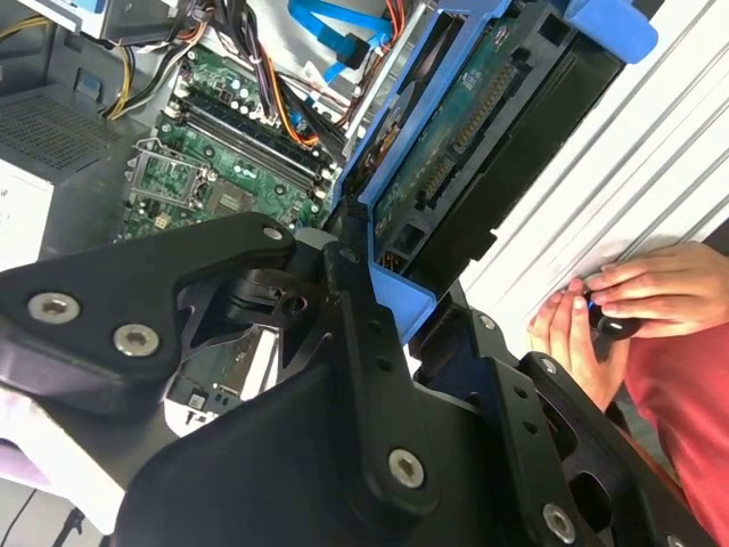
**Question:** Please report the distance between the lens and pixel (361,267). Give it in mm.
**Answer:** I'd estimate 114 mm.

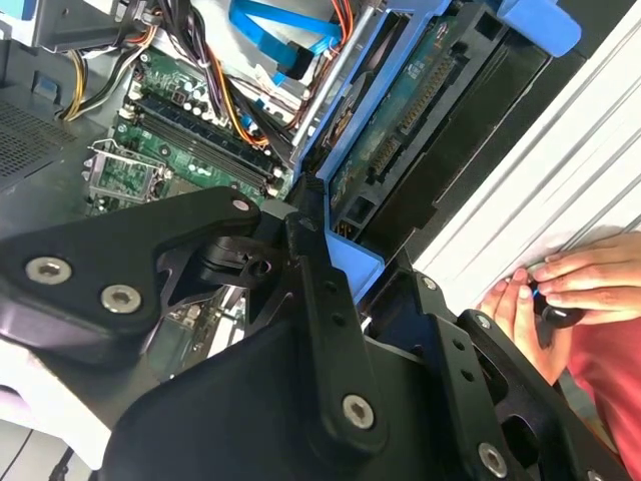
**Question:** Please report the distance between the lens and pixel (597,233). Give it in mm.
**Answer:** I'd estimate 438 mm.

